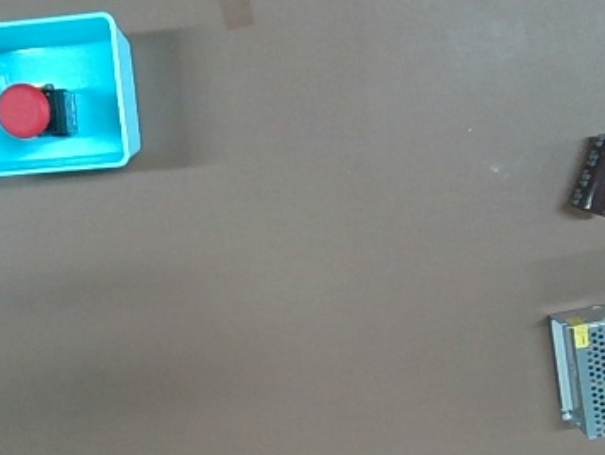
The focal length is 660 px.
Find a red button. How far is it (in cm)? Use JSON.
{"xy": [21, 106], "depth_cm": 47.0}
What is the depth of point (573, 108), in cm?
52.8
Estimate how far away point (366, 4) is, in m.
0.52
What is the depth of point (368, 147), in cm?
54.0
